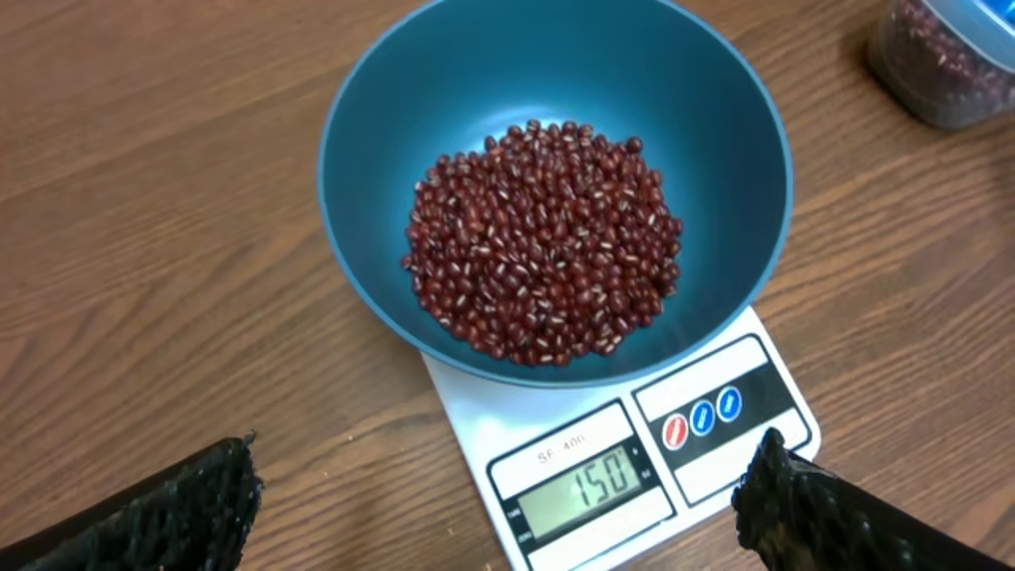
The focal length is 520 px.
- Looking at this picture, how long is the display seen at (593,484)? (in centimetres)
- 5.1 cm.
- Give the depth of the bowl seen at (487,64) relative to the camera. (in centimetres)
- 23.6 cm.
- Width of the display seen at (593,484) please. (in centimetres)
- 2.0 cm.
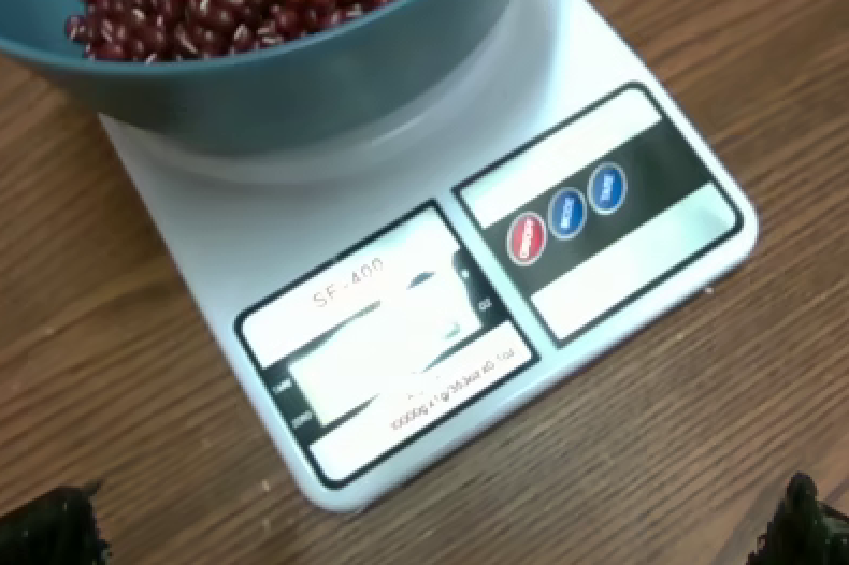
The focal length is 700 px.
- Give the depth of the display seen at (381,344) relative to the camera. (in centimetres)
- 19.4 cm.
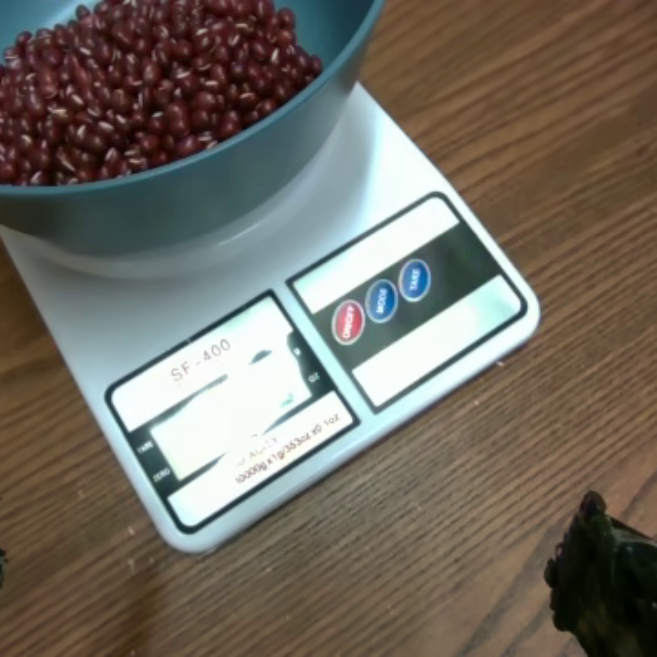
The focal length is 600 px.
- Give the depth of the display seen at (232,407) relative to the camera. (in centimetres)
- 19.8 cm.
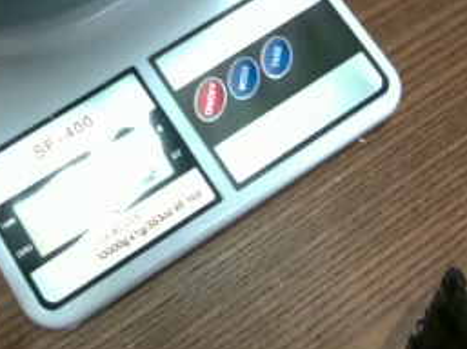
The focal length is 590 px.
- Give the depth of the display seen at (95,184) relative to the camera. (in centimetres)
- 19.8 cm.
